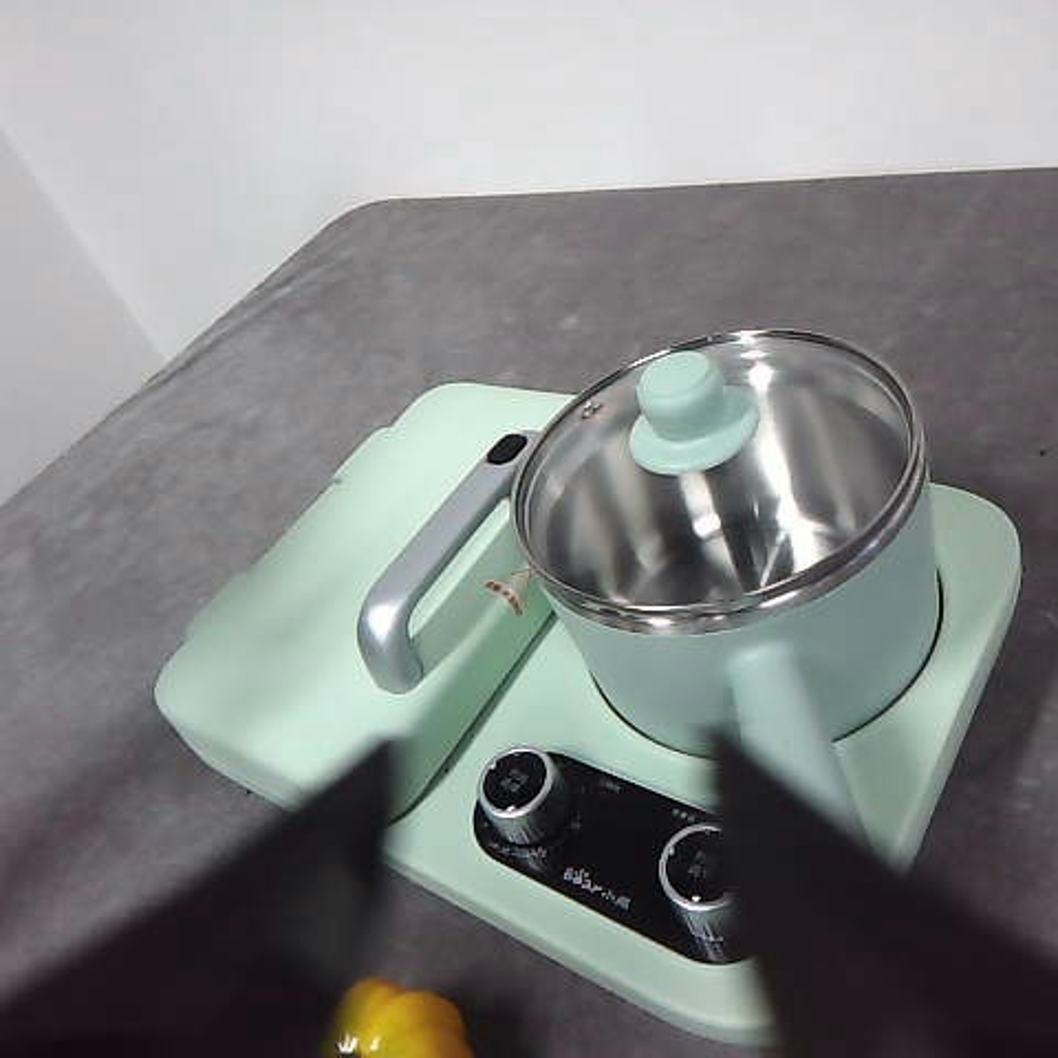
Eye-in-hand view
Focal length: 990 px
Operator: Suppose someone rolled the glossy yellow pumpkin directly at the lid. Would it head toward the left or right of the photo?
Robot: Right
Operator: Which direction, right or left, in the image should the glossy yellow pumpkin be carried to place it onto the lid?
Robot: Right
